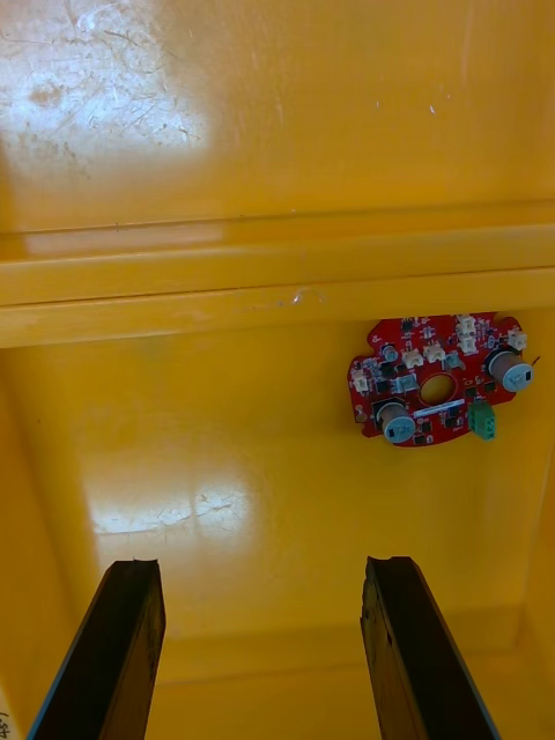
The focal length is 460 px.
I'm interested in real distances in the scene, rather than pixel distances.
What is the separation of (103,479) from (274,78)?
22.0 centimetres

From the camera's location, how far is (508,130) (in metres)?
0.205

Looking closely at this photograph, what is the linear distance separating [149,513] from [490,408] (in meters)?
0.200

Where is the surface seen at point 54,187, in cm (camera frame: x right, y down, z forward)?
(-9.6, -7.7, 20.4)

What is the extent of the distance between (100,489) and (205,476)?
6.1 cm

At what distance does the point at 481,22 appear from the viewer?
0.190m

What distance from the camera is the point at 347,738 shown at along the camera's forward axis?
0.284 m

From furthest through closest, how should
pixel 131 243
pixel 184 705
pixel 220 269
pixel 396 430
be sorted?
pixel 184 705 → pixel 396 430 → pixel 131 243 → pixel 220 269

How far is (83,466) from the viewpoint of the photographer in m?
0.252

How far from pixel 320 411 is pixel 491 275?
0.378 ft

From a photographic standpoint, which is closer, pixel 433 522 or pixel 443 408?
pixel 443 408

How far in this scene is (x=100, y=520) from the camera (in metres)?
0.266

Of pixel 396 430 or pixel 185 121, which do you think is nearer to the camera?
pixel 185 121

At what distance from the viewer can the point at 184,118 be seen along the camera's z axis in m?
0.197

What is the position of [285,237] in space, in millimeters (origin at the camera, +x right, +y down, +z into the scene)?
(7, -44, 165)

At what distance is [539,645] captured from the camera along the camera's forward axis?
29.8 cm

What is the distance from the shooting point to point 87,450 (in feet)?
0.816

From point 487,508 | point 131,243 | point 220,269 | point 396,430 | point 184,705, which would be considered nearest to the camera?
point 220,269

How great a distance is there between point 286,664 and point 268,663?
12mm

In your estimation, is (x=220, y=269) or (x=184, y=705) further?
(x=184, y=705)

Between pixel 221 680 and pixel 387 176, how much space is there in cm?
33.8

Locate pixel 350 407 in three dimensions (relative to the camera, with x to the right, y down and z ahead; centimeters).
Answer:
(4.6, 2.7, 24.7)

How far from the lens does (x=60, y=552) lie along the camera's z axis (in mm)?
272
